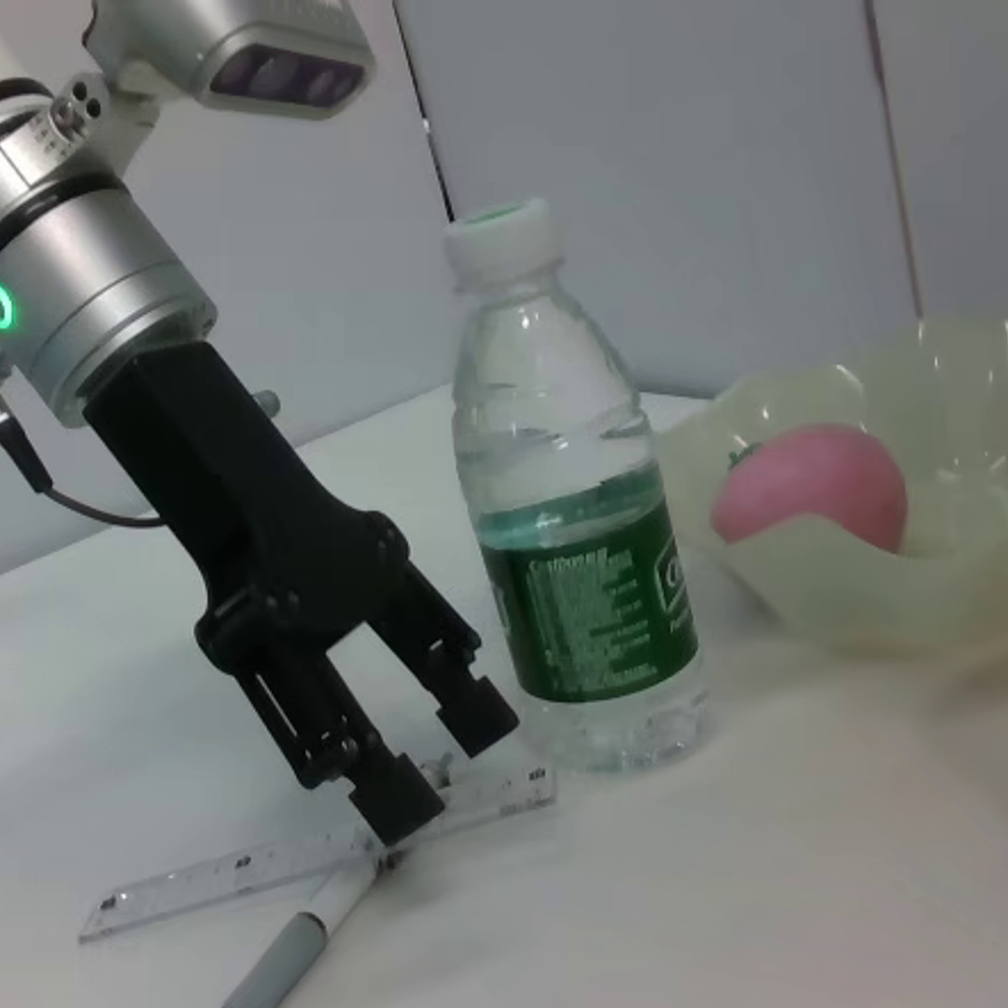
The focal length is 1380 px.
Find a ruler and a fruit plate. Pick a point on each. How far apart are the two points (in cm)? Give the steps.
Ruler: pixel (261, 867), depth ≈ 44.8 cm
Fruit plate: pixel (940, 393), depth ≈ 56.5 cm
Difference in the image plane ≈ 31.9 cm
Depth difference = 56.5 - 44.8 = 11.7 cm
Straight-line distance = sqrt(difference in the image plane^2 + depth difference^2) = sqrt(31.9^2 + 11.7^2) = 34.0 cm
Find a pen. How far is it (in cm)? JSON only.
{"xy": [297, 947], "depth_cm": 38.9}
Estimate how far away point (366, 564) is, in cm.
36.7
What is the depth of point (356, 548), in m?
0.367
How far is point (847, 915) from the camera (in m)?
0.348
